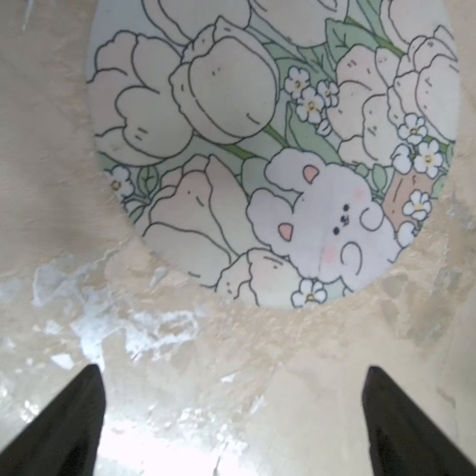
Operator: What's the move from fingertips to the bunny at (x=326, y=218), per gripper axis?
a. 4 centimetres to the left / 1 centimetre up / 7 centimetres forward
b. 4 centimetres to the right / 1 centimetre up / 7 centimetres forward
Robot: b
